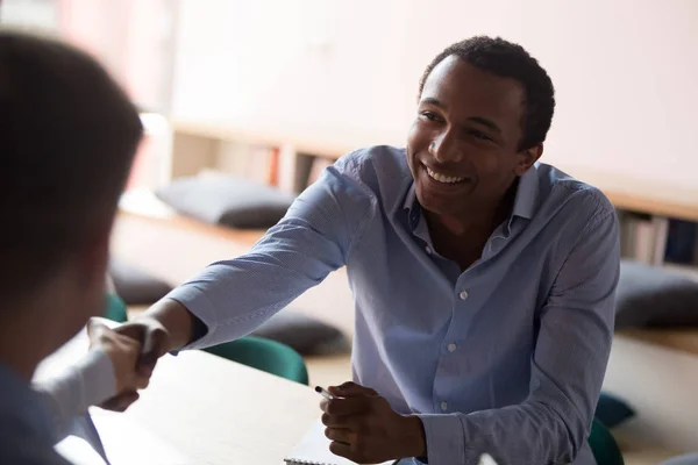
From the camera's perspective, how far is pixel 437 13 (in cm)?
392

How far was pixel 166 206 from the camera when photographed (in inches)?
168

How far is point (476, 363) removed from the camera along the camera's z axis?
5.31 feet

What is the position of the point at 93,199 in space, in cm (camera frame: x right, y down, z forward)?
(-17, -2, 59)

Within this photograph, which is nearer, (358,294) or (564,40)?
(358,294)

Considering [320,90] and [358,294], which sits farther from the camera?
[320,90]

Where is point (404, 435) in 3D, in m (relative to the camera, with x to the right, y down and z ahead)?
(0.08, 0.30, 1.31)

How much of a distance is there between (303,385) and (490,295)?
45 cm

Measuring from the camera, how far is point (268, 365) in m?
2.17

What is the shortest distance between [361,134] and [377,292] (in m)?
2.51

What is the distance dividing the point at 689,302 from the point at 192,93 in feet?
10.2

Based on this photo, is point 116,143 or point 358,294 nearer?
point 116,143

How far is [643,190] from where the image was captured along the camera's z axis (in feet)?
10.1

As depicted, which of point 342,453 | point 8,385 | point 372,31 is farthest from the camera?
point 372,31

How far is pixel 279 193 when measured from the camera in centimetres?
399

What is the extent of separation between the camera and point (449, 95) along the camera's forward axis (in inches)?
61.0

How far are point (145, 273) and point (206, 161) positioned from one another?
3.66 ft

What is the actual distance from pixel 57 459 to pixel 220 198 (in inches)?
133

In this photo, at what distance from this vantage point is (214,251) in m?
3.83

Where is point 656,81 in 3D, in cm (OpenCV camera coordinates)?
(117, -57, 333)

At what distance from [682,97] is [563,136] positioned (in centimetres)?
49

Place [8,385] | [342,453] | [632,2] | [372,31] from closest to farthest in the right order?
[8,385]
[342,453]
[632,2]
[372,31]

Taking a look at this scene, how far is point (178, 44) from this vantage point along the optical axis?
4.98 m
